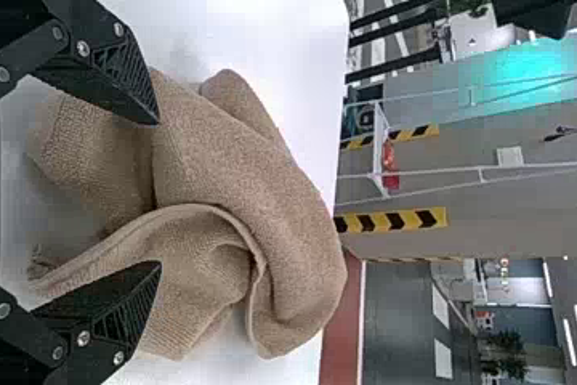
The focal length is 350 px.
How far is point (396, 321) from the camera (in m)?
3.916
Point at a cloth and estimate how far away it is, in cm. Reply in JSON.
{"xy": [196, 188], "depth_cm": 22.8}
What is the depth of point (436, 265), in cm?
649.2
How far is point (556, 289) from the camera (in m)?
10.887
